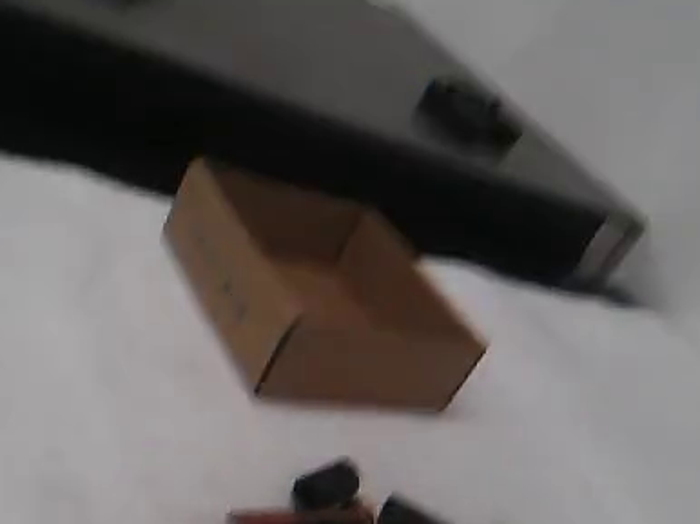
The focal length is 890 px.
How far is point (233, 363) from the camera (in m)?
0.476
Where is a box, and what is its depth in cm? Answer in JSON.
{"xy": [316, 294], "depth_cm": 59.1}
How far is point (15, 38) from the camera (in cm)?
61.7
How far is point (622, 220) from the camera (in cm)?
92.4
